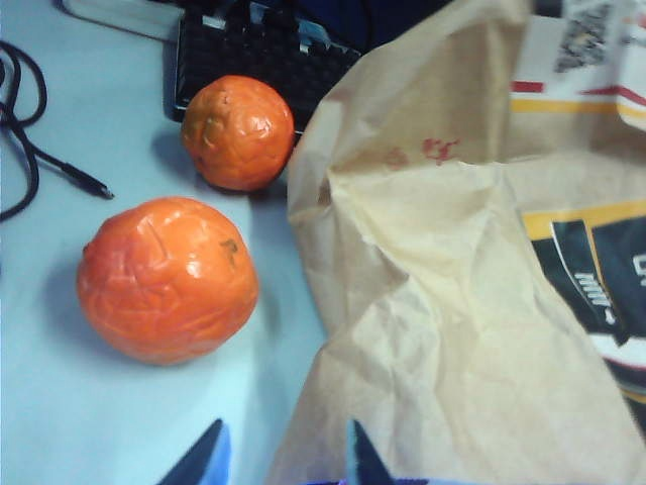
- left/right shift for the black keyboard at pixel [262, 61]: 6 centimetres to the left
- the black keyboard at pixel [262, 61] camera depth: 41 centimetres
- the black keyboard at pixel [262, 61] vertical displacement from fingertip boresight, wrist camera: 2 centimetres up
